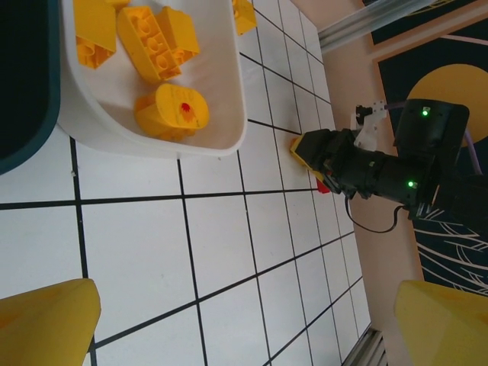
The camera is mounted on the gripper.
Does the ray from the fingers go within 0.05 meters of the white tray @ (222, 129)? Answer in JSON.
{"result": true}
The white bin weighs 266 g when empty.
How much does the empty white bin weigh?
The empty white bin weighs 266 g.
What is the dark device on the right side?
A black robotic gripper or arm
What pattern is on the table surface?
It has a grid of dark lines on white.
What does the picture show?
A white bin of yellow toy blocks sits on a white gridded surface, with a black robotic device at the right and yellow gripper fingers at the lower edges.
